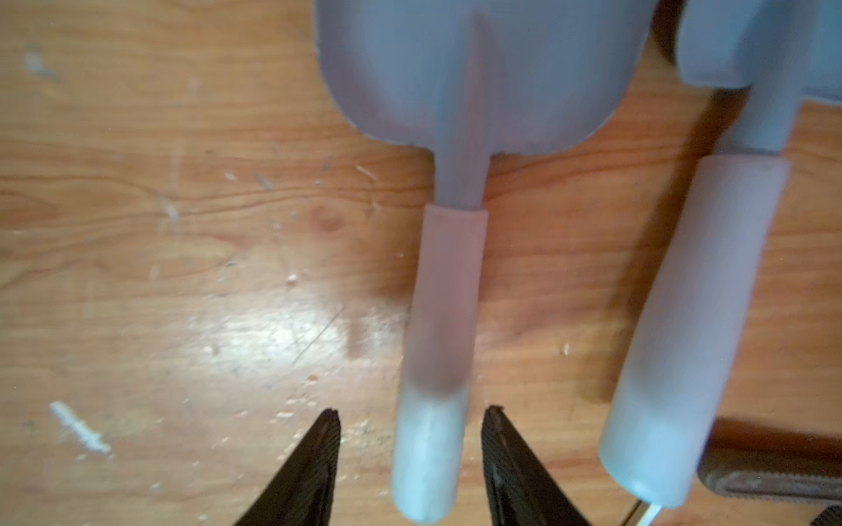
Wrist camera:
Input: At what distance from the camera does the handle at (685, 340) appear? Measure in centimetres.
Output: 8.9 cm
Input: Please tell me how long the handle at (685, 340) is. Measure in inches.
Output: 4.1 in
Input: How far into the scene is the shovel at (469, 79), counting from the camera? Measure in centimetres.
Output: 7.8 cm
